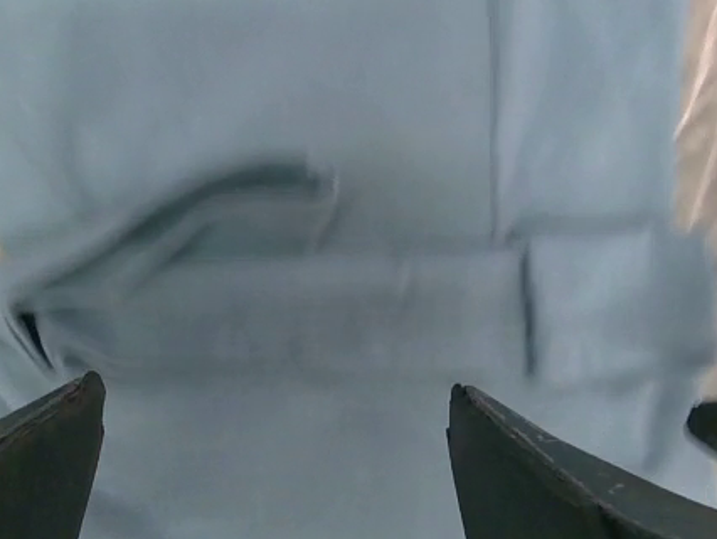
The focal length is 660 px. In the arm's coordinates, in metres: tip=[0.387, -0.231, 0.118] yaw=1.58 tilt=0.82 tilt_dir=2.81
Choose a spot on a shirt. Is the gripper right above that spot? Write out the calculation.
Shirt: at (271, 145)
Spot straight below the gripper: (194, 334)
Error right in the image ≈ 0.028 m
Error up in the image ≈ 0.069 m
Image right, in the arm's axes = (cos(yaw), sin(yaw)) = (cos(1.58), sin(1.58)) = (-0.009, 1.000)
Image up, in the arm's axes = (-sin(yaw), cos(yaw)) = (-1.000, -0.009)
Move = error right * image right + error up * image up = 0.028 * (-0.009, 1.000) + 0.069 * (-1.000, -0.009) = (-0.069, 0.027) m
Target = tip + move = (0.387, -0.231) + (-0.069, 0.027) = (0.318, -0.204) m
Distance to move = sqrt((-0.069)^2 + 0.027^2) = 0.074 m
Lined up (within 0.02 m)? 0.074 >= 0.02, so no
